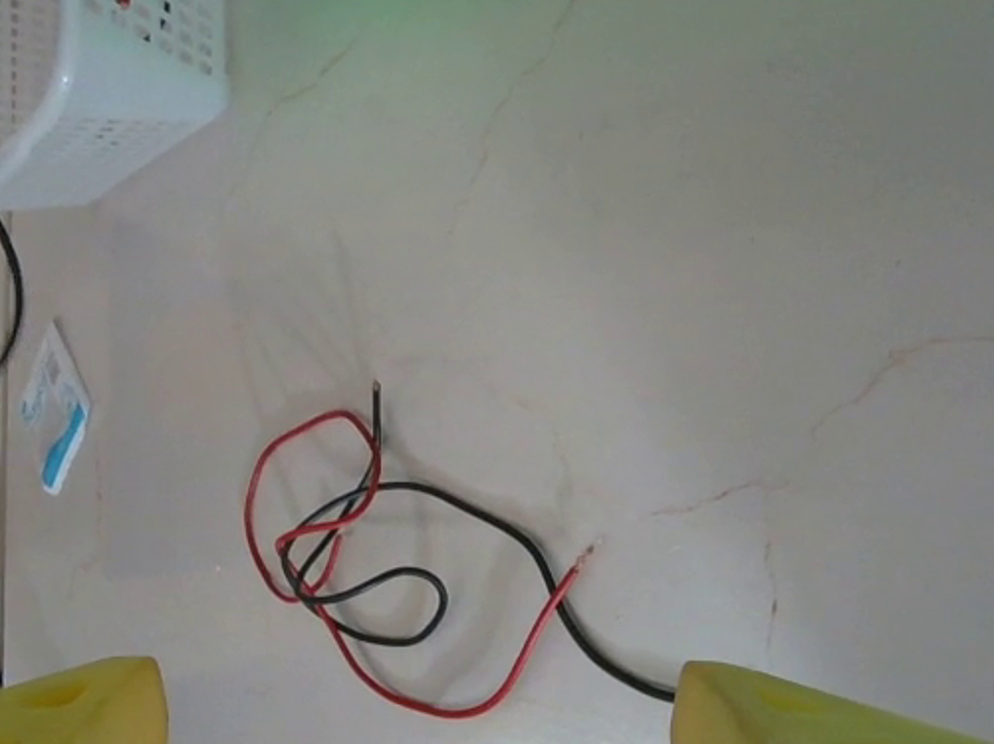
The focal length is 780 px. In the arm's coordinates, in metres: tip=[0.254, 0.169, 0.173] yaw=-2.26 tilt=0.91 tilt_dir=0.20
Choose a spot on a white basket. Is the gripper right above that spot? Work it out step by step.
White basket: pixel (58, 90)
Spot straight below the gripper: (844, 570)
Gap right in the picture ≈ -0.277 m
Gap up in the picture ≈ 0.188 m
Picture right, in the arm's axes = (cos(yaw), sin(yaw)) = (cos(-2.26), sin(-2.26)) = (-0.636, -0.772)
Picture up, in the arm's axes = (-sin(yaw), cos(yaw)) = (0.772, -0.636)
Move = gap right · picture right + gap up · picture up = -0.277 · (-0.636, -0.772) + 0.188 · (0.772, -0.636) = (0.321, 0.094) m
Goal = tip + move = (0.254, 0.169) + (0.321, 0.094) = (0.575, 0.263) m
Length of the move = √(0.321² + 0.094²) = 0.334 m
Lined up (within 0.02 m)? 0.334 ≥ 0.02, so no
